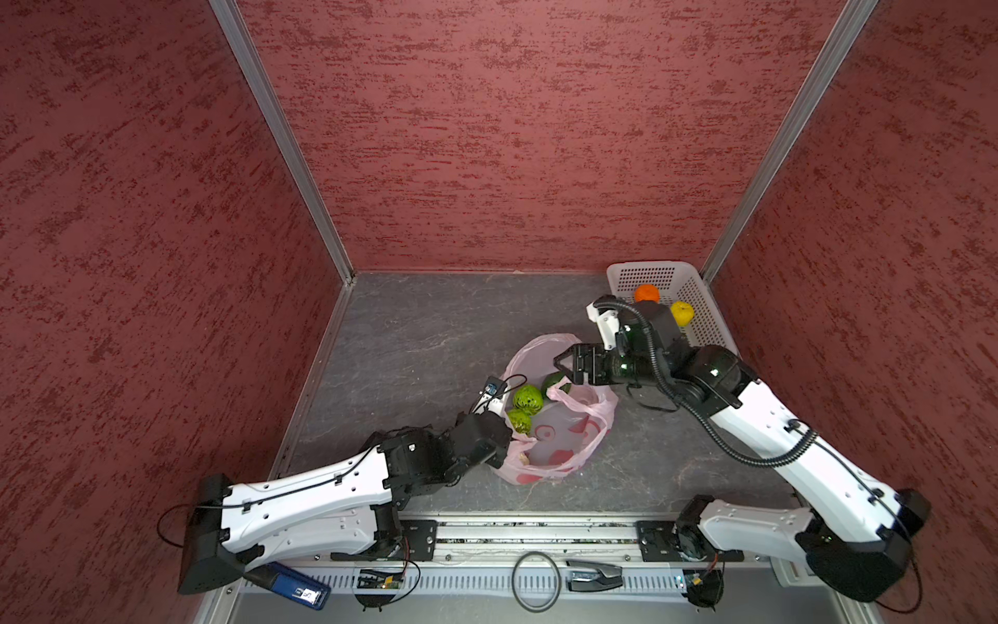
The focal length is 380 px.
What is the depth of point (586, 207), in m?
1.080
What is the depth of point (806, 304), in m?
0.865
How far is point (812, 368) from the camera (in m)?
0.847
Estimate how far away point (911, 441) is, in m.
0.637
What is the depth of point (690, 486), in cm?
83.0
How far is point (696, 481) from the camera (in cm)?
83.1
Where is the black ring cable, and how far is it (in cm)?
(537, 551), 74.7 cm
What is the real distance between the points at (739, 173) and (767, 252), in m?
0.224
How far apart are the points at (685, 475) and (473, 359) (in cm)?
57.9
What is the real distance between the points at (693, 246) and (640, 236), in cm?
18.4
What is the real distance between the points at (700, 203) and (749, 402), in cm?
79.6
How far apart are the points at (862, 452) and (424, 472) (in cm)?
82.6
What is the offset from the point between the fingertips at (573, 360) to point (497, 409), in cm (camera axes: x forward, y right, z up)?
-5.5, -13.8, -7.7
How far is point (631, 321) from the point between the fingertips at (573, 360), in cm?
20.9
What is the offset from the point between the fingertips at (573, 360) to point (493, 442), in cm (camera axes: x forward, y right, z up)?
-17.6, -14.0, -9.1
